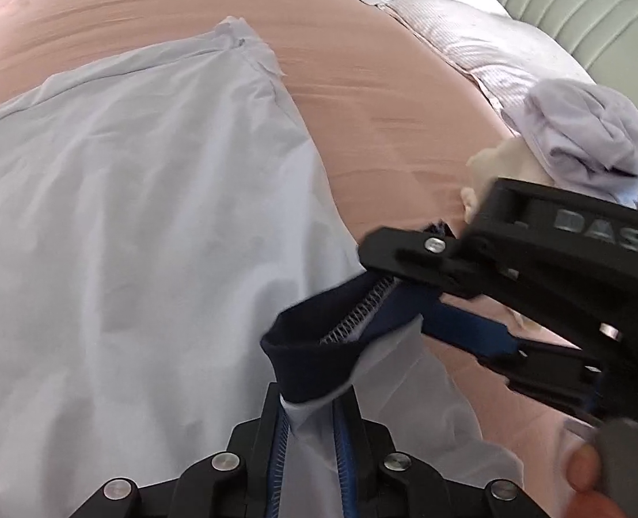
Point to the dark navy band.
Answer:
(314,345)

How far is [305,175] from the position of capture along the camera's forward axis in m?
0.216

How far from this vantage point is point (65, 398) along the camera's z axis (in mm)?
116

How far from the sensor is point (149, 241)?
0.547 ft

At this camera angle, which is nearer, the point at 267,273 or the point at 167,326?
the point at 167,326

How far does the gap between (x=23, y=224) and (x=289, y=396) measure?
180 mm

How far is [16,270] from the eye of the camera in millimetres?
135

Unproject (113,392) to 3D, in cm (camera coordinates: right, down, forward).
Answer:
(-8.8, 5.5, 12.6)

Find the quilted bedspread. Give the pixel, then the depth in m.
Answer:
(429, 23), 0.456 m

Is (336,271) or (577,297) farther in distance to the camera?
(336,271)

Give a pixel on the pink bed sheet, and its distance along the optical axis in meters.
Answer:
(141, 17), 0.292 meters

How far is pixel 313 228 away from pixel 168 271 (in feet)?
0.257

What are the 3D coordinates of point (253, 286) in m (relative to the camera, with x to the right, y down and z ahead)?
(-0.031, 0.013, 0.168)

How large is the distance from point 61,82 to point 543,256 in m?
0.340

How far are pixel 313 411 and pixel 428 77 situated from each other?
398 mm

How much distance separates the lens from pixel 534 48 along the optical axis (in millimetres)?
489

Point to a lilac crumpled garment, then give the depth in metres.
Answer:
(585, 138), 0.142 metres

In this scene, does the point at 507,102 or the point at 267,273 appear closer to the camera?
the point at 267,273

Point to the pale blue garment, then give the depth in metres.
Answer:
(95,265), 0.151 metres

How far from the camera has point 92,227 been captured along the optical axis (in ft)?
0.528

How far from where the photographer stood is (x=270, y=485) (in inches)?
2.62

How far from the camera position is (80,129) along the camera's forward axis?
0.194 m
